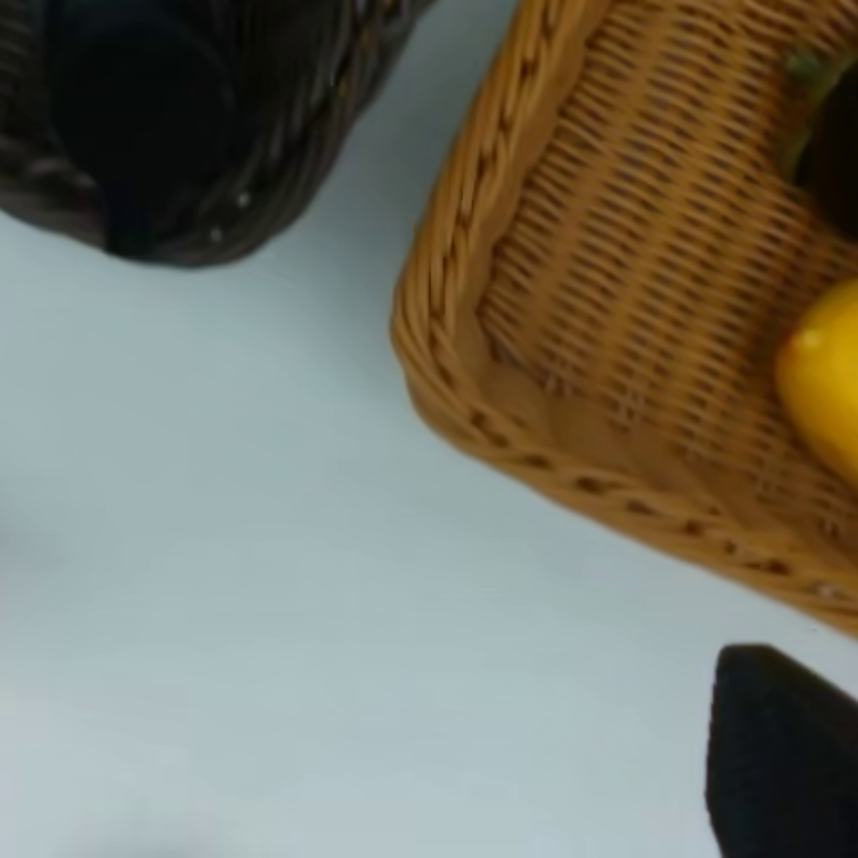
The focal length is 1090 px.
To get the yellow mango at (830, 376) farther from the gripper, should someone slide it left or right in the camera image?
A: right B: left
A
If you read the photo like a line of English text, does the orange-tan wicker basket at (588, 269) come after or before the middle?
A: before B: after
B
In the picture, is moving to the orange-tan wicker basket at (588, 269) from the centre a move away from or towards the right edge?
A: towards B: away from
A
